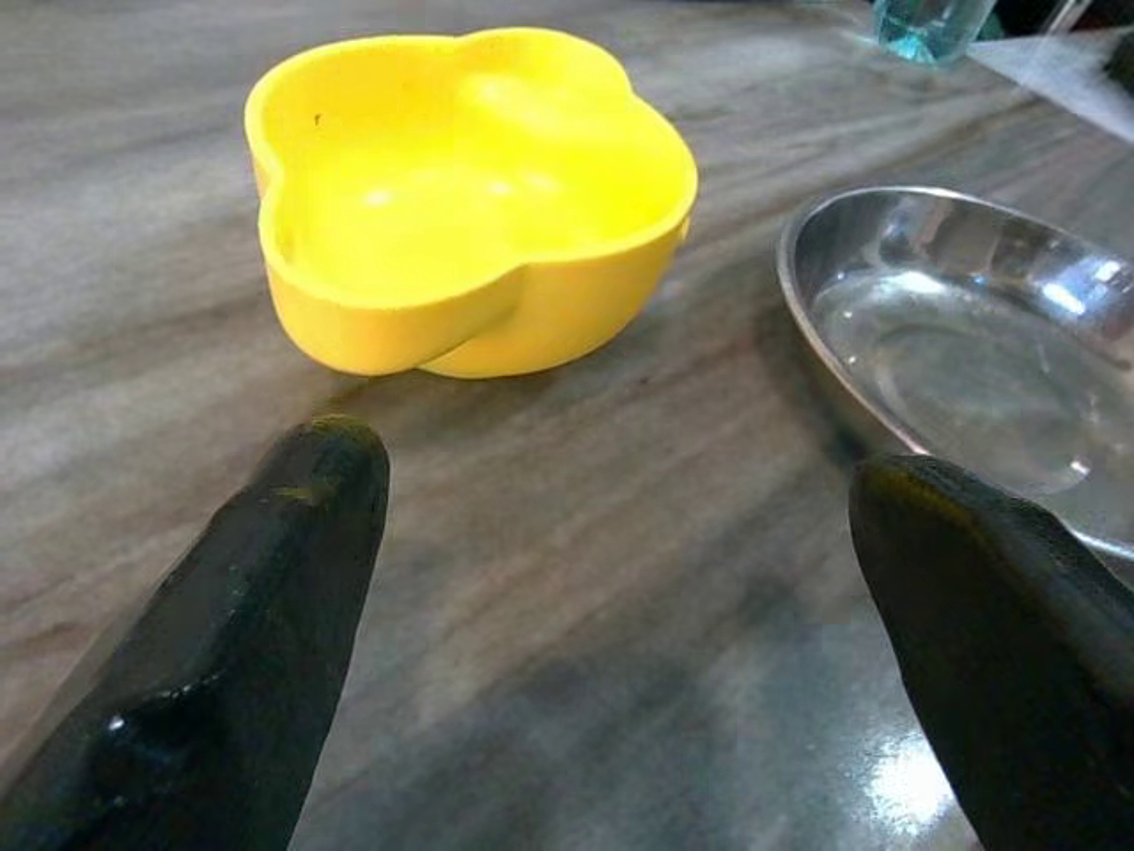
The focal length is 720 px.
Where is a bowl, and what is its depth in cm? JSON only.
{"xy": [465, 195], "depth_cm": 21.6}
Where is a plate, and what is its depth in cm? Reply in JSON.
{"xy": [975, 357], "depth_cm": 23.2}
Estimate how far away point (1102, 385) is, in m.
0.228
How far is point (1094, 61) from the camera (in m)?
0.513
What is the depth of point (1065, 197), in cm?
34.7
